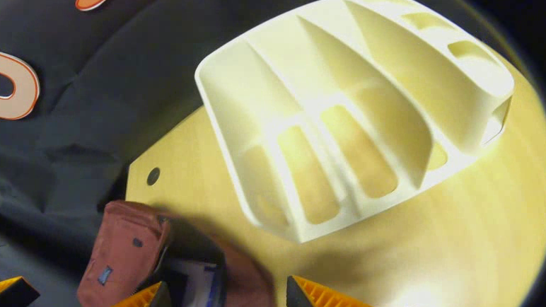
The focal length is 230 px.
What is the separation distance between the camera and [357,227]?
9.34 inches

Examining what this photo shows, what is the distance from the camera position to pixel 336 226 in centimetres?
25.0

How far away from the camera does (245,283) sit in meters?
0.222

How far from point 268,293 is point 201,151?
347 mm

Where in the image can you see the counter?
[442, 248]

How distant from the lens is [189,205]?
1.287 ft

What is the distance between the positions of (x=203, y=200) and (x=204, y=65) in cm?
25.7

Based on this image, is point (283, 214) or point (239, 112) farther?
point (239, 112)

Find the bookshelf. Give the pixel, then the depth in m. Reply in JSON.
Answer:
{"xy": [350, 114], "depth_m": 0.327}

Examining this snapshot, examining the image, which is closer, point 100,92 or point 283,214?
point 283,214

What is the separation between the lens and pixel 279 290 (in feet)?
0.754

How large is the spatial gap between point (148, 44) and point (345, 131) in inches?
15.14

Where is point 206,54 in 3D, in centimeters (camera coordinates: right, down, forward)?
(-12.4, -24.1, 42.8)

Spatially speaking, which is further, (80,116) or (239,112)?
(80,116)

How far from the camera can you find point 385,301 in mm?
170

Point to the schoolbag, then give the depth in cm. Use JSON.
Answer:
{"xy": [131, 262], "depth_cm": 26.1}

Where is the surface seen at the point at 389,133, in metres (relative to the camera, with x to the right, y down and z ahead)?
(0.159, -0.036, 0.281)

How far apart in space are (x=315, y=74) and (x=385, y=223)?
24.2 centimetres

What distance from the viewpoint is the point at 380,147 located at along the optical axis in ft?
0.909

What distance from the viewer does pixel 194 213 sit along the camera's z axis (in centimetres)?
37.4
